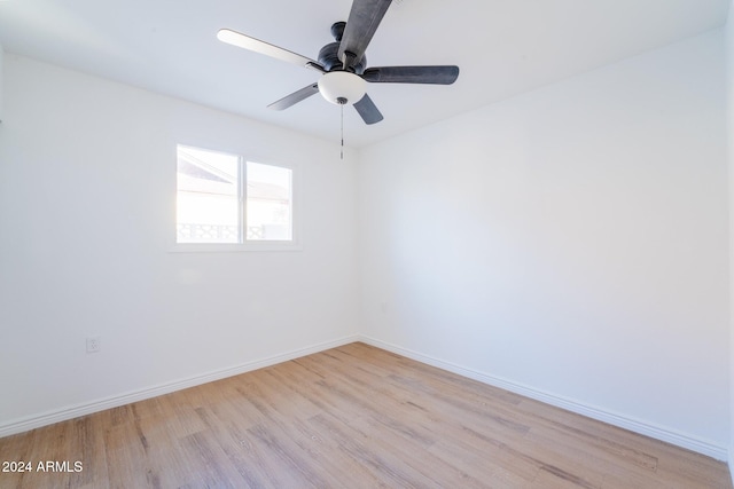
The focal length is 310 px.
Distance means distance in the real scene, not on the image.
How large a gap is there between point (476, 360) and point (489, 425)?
2.62ft

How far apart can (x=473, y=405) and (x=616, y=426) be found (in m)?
0.95

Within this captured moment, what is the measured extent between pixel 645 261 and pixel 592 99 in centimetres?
123

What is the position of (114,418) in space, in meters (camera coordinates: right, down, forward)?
(-1.85, 1.28, 2.28)

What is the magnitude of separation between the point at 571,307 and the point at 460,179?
4.86 ft

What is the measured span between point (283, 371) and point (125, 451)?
139 centimetres

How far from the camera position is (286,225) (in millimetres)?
3590

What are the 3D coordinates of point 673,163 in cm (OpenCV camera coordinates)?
(197, -52, 199)

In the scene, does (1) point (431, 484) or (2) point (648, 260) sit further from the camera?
(2) point (648, 260)

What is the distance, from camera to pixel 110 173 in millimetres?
2455

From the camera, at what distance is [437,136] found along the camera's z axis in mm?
3279

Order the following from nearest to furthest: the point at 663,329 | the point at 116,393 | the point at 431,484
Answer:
the point at 431,484 → the point at 663,329 → the point at 116,393

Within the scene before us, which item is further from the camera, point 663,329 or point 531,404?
point 531,404

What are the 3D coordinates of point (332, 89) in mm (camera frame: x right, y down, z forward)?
(-192, -850, 1707)

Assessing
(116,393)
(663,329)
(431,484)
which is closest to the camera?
(431,484)

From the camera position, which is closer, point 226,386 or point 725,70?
point 725,70

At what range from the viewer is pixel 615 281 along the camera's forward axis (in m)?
2.20

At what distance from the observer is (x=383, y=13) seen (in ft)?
4.12

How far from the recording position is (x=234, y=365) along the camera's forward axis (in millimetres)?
3070

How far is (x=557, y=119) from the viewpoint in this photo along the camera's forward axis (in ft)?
8.07

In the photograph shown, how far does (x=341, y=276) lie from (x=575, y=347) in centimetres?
257

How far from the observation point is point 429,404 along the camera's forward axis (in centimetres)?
249

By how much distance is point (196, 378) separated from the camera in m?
2.83
